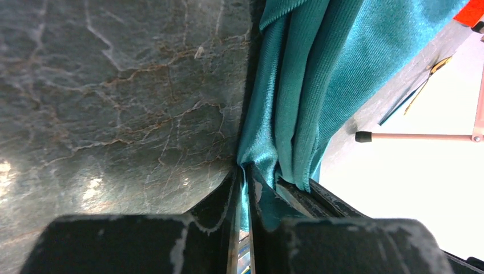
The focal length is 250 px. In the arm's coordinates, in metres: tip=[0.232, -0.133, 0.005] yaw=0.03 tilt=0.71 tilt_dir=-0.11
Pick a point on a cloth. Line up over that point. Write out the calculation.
Cloth: pixel (340, 44)
Spot straight below the gripper: (239, 165)
Offset right in the image ≈ 0.027 m
Offset up in the image ≈ 0.084 m
Image right, in the arm's axes = (cos(yaw), sin(yaw)) = (cos(0.03), sin(0.03)) = (1.000, 0.030)
Image up, in the arm's axes = (-sin(yaw), cos(yaw)) = (-0.030, 1.000)
Move = offset right × image right + offset up × image up = 0.027 × (1.000, 0.030) + 0.084 × (-0.030, 1.000) = (0.024, 0.085) m
Goal = tip + move = (0.232, -0.133) + (0.024, 0.085) = (0.256, -0.048) m
Length of the move = √(0.024² + 0.085²) = 0.088 m
Lined up before the move (within 0.02 m)? 0.088 ≥ 0.02, so no
